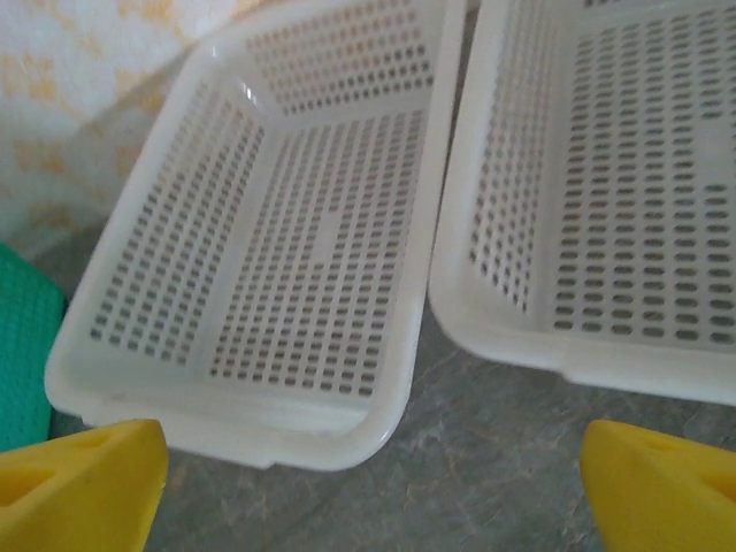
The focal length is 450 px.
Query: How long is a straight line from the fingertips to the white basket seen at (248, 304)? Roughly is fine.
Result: It's 313 mm.
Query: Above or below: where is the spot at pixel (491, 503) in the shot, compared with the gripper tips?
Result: The spot at pixel (491, 503) appears below the gripper tips in the shot.
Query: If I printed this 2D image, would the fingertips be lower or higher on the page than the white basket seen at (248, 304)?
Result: The fingertips are lower in the 2D image.
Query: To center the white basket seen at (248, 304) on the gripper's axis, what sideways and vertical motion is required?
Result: It's 107 mm to the left and 122 mm down.
